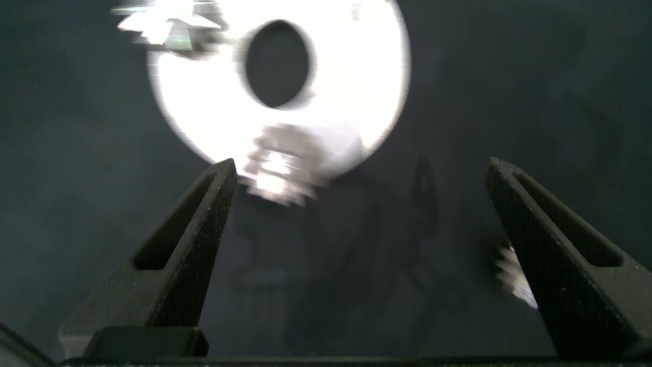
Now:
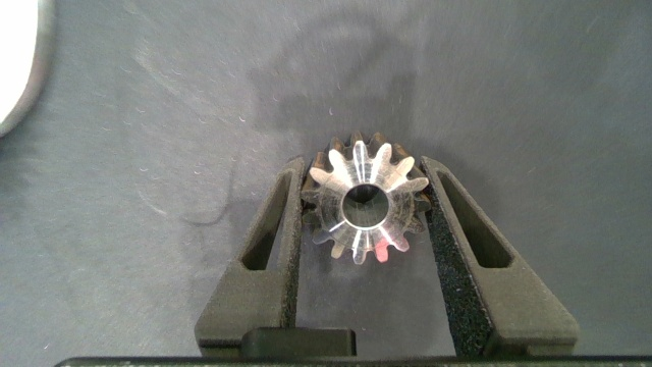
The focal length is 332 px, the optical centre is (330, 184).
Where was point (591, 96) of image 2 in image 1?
out of view
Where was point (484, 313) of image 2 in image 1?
on the gripper
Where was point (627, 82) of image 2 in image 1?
out of view
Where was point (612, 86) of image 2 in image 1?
out of view
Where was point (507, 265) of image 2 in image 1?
on the gripper
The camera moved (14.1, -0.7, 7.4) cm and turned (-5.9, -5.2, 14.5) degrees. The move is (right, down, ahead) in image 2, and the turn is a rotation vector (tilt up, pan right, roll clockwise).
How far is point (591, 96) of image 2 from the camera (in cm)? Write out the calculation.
Match in image 1: out of view, so can't triangulate
Depth by eye ≈ 11.9 cm
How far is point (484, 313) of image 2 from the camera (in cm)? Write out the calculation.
Match in image 1: it moves with the camera, so can't triangulate
Depth by eye ≈ 6.6 cm
